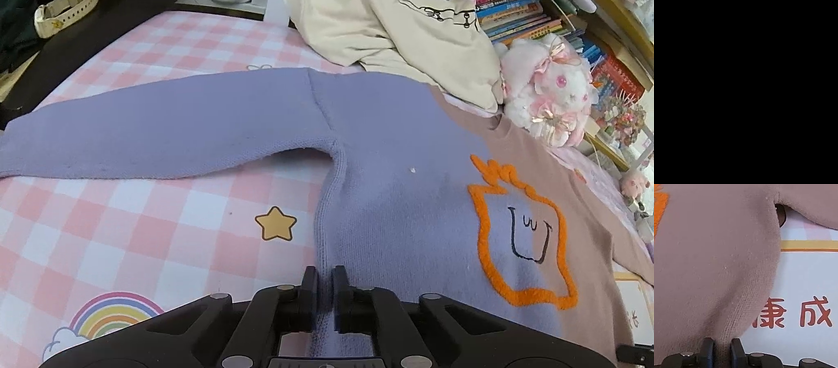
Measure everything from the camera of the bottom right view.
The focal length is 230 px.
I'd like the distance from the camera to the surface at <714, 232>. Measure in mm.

224 mm

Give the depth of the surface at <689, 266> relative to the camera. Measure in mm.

198 mm

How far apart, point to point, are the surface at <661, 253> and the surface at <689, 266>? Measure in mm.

38 mm

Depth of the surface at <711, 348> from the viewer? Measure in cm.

11.3 cm

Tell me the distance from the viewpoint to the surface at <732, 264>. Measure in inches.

7.9 in

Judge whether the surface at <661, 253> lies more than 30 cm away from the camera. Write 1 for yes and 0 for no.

0

